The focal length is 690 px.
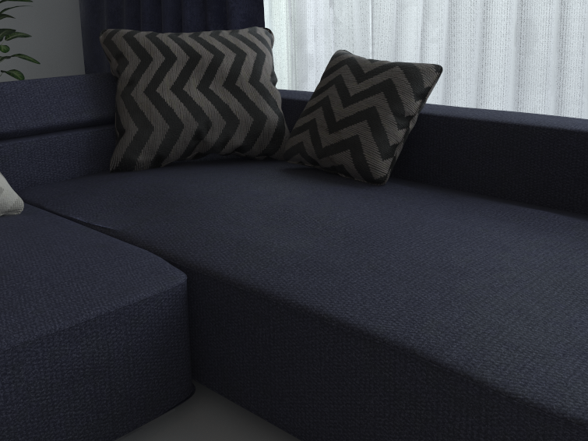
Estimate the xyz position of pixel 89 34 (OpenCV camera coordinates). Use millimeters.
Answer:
(-1252, -1131, 4121)

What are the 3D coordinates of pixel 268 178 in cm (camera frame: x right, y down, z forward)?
(-7, -12, 192)

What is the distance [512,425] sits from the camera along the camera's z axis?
3.18 ft

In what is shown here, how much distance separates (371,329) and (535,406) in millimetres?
279

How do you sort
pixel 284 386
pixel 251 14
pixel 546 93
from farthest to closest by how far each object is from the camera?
pixel 251 14 → pixel 546 93 → pixel 284 386

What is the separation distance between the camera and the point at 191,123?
2.10 meters

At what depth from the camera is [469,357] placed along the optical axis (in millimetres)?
1038

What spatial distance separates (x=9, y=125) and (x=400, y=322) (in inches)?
53.6

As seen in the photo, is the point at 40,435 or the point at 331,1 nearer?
the point at 40,435

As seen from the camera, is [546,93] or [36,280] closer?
[36,280]

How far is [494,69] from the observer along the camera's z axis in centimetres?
245

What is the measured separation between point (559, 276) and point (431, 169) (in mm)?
741

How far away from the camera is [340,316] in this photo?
1.17m

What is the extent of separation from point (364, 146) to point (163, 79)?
701mm

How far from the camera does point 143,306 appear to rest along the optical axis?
1298mm

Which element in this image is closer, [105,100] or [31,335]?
[31,335]

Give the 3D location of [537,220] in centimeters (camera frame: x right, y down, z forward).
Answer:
(55, 0, 155)

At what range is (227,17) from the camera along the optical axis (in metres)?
3.22

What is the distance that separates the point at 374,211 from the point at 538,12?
116 centimetres

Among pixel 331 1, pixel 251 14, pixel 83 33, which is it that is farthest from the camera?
pixel 83 33

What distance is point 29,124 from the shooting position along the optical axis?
2002mm

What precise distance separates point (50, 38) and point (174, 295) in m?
3.21

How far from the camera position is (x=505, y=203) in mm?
1710
